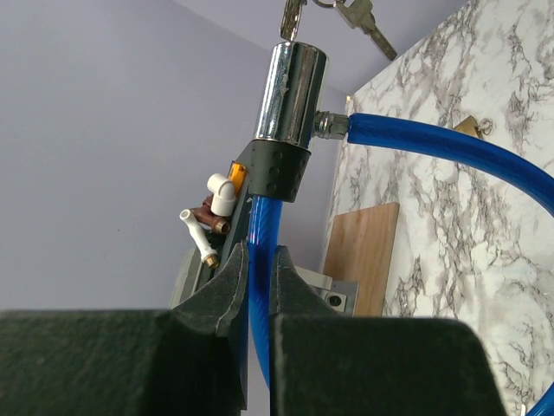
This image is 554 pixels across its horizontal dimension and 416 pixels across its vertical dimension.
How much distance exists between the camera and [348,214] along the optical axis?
33.01 inches

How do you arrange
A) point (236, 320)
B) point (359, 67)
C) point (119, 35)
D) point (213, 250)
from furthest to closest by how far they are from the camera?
point (359, 67)
point (119, 35)
point (213, 250)
point (236, 320)

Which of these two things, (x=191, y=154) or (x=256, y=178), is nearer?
(x=256, y=178)

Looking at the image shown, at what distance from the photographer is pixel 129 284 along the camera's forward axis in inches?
27.79

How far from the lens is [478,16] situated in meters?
0.674

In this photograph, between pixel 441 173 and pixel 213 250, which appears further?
pixel 441 173

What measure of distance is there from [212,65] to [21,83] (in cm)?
43.2

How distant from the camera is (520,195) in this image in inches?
18.76

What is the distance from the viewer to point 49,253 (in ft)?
2.162

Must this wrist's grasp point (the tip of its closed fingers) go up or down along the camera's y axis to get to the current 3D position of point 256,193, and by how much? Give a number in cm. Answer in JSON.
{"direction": "up", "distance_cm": 2.6}

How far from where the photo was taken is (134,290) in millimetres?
707

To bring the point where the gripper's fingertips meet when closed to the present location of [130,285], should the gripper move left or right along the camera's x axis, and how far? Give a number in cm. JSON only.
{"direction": "left", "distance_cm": 30.6}

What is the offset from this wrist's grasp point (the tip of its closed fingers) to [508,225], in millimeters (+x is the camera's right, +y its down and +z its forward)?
(333, 1, 330)

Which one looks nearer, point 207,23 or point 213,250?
point 213,250

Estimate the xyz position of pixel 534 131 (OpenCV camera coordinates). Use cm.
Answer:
(37.3, -11.8, 49.0)

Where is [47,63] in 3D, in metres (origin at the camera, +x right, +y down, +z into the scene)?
(-0.506, -0.323, 0.731)

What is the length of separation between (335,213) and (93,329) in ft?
2.964

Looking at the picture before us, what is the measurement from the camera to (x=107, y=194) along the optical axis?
2.381ft

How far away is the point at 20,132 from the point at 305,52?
0.779 metres

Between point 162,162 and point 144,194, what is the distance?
8.7 centimetres

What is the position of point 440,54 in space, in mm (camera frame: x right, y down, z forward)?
(355, -349, 742)

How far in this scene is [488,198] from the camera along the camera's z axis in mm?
521

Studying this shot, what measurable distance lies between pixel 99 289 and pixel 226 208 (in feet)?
1.121

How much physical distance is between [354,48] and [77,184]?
0.781 metres

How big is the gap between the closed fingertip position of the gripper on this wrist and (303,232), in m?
0.771

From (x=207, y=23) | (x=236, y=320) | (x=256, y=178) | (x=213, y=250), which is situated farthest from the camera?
(x=207, y=23)

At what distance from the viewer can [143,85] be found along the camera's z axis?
31.93 inches
